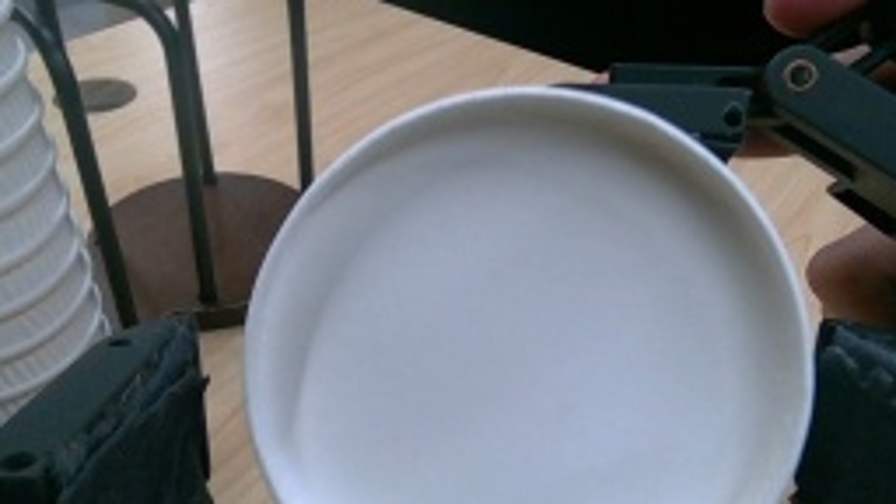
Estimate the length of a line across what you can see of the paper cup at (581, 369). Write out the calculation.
Physical size ≈ 5.2 cm
Edge pixels: (246, 369), (810, 369)
Size in pixels = 810 - 246 = 564 px
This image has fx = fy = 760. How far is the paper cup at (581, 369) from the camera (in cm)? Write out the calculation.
Distance = focal length · physical size / size in pixels = 760 · 5.2 / 564 = 7.0 cm
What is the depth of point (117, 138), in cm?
42.7
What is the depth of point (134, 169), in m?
0.404
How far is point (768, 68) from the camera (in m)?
0.107
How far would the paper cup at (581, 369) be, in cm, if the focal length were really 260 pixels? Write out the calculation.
Distance = focal length · physical size / size in pixels = 260 · 5.2 / 564 = 2.4 cm
